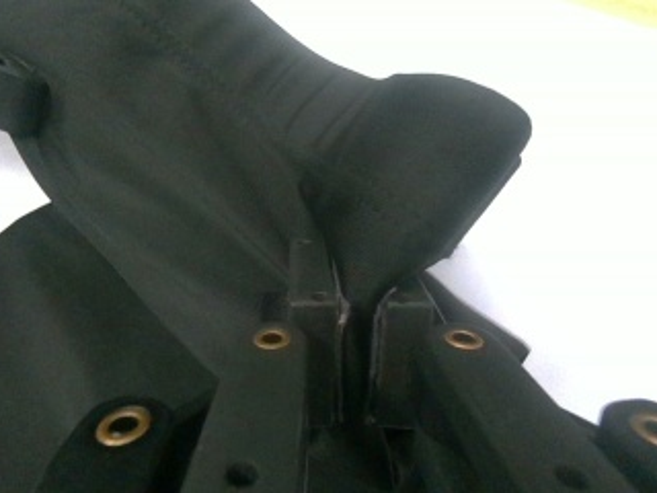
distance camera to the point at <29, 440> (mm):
129
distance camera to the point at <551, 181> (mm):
211
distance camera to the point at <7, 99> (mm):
106
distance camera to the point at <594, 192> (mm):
207
